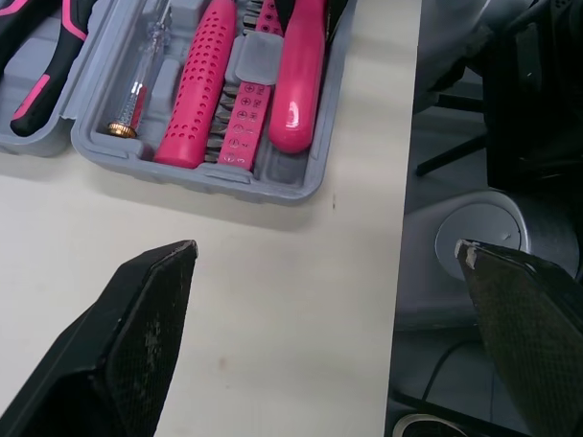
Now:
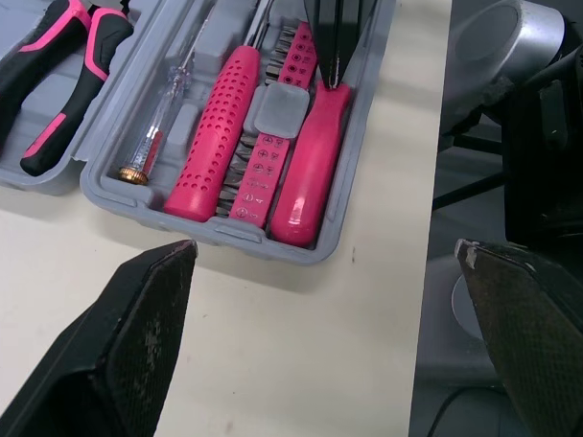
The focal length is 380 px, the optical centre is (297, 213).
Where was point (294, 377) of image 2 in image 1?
[291, 307]
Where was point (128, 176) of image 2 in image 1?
[118, 131]
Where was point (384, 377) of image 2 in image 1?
[374, 302]
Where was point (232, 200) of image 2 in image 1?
[219, 148]
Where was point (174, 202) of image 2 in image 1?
[164, 152]
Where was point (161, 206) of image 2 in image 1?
[152, 157]
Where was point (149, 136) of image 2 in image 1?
[133, 92]
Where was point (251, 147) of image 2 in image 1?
[234, 96]
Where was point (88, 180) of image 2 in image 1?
[79, 136]
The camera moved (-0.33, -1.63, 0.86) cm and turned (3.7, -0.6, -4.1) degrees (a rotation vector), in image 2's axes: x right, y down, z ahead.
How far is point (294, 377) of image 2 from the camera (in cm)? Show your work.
Same point in image 1: (291, 307)
Lens distortion: small
Without the rotation = (291, 307) rotated by (-3.7, 0.6, 4.1) degrees = (287, 333)
Shift in y = 333 - 377 = -44 px
Pixels from centre = 333 - 213 = 120 px
Depth = (focal length * move down - pixels from centre * move ahead) / shift = (380 * (-1.63) - 120 * 0.86) / (-44) = (-619.4 - 103.2) / (-44) = -722.6 / (-44) = 16.4 cm
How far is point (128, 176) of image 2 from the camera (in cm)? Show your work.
Same point in image 1: (118, 131)
Lens distortion: small
Without the rotation = (118, 131) rotated by (-3.7, 0.6, 4.1) degrees = (130, 145)
Shift in y = 145 - 176 = -31 px
Pixels from centre = 145 - 213 = -68 px
Depth = (focal length * move down - pixels from centre * move ahead) / shift = (380 * (-1.63) - (-68) * 0.86) / (-31) = (-619.4 - (-58.48)) / (-31) = -560.92 / (-31) = 18.1 cm
